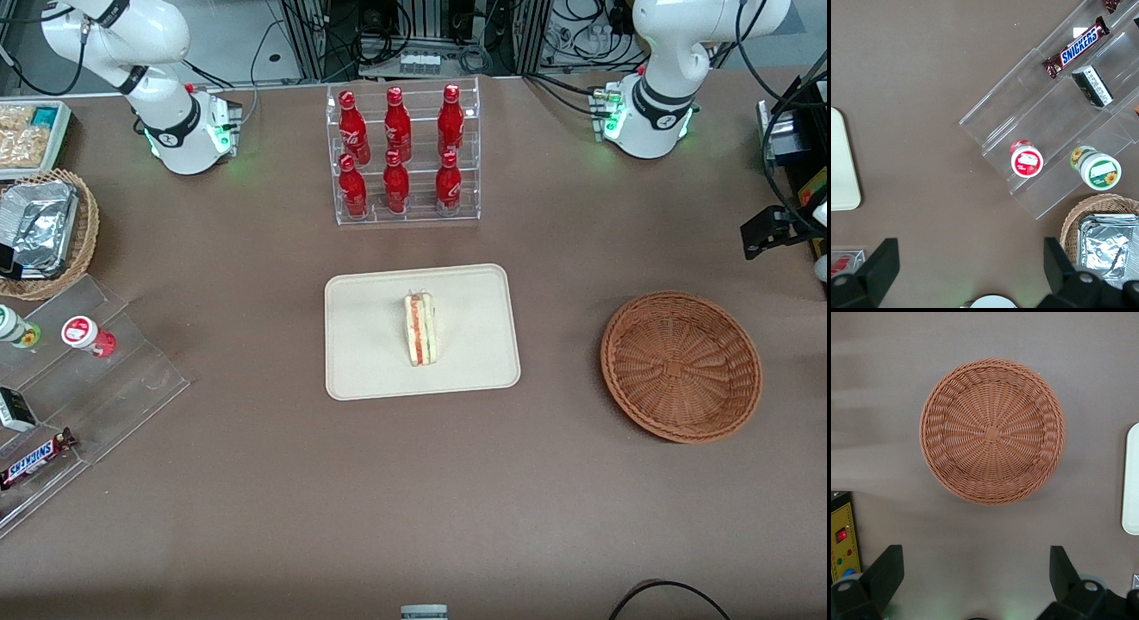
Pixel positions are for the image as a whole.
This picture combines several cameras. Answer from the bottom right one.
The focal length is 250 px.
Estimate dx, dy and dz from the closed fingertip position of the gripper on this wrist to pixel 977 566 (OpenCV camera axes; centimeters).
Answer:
(-1.4, 20.2, 47.0)

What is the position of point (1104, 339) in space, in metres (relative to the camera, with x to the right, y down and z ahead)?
(0.243, -0.256, 0.493)

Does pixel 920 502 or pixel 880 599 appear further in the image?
pixel 920 502

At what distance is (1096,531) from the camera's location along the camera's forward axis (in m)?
0.584

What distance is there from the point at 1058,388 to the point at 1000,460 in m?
0.197

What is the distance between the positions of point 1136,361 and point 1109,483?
0.263 metres

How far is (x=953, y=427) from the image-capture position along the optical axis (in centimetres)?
54.8

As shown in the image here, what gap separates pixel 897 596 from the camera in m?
0.674

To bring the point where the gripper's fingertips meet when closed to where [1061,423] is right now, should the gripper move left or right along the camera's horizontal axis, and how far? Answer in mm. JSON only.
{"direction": "right", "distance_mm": 153}

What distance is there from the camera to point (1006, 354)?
516 mm

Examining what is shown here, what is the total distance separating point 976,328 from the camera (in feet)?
1.677

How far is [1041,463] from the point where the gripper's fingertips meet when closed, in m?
0.385

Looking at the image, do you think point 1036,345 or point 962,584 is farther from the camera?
point 962,584

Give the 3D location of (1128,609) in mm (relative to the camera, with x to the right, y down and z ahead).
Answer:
(55, 55, 92)

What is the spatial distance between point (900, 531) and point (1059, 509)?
39.5 centimetres

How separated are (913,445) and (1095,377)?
0.424 m

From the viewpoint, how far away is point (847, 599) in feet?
0.323

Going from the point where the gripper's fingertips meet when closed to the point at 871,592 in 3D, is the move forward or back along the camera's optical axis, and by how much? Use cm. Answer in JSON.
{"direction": "back", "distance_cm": 4.9}

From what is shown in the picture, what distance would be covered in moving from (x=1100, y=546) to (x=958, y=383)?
502mm

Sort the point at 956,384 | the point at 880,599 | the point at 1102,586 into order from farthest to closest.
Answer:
the point at 956,384
the point at 880,599
the point at 1102,586

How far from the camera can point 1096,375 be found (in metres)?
0.509

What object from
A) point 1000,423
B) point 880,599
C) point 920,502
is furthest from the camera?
point 920,502

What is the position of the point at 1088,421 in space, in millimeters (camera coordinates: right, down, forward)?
(224, -96, 531)

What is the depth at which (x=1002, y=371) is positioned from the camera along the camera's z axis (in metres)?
0.479

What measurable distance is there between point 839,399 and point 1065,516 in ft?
1.915

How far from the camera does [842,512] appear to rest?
57.9cm

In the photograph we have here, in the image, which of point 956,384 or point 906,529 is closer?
point 956,384
